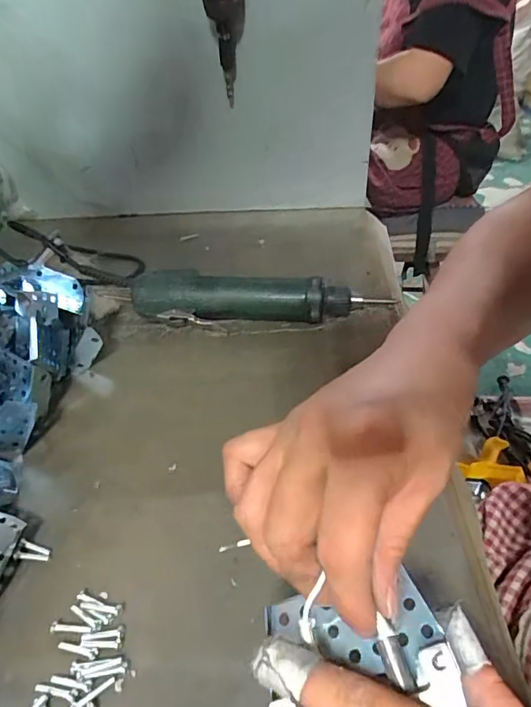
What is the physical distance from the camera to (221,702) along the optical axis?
0.777 ft

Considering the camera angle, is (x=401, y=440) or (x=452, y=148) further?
(x=452, y=148)

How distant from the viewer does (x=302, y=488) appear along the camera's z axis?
0.594 ft

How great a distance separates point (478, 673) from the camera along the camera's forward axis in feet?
0.565

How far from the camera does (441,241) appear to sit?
1.117m

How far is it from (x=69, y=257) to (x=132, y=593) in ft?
1.100

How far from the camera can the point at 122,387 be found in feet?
1.352

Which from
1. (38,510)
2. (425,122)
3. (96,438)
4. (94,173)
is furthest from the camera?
(425,122)

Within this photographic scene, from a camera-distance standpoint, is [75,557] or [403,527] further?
[75,557]

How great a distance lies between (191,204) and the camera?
65.7 cm

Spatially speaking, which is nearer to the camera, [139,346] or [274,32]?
[139,346]

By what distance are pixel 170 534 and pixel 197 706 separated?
0.317 feet

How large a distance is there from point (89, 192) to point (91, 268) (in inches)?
8.41

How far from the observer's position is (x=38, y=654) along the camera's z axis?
10.19 inches

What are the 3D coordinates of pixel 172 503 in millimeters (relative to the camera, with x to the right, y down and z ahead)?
(-62, 101, 325)

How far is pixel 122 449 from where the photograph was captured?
0.359m

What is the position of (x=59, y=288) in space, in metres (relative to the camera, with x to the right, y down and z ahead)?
(-0.200, -0.063, 0.469)

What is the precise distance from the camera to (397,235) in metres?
1.115

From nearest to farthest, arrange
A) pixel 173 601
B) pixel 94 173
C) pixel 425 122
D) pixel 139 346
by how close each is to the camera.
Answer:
pixel 173 601 → pixel 139 346 → pixel 94 173 → pixel 425 122

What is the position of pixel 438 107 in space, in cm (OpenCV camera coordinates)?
(32.8, -46.6, 91.4)

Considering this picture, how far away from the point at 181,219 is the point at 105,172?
109 mm

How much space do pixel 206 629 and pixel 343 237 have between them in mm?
452

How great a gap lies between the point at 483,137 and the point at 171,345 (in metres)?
0.905
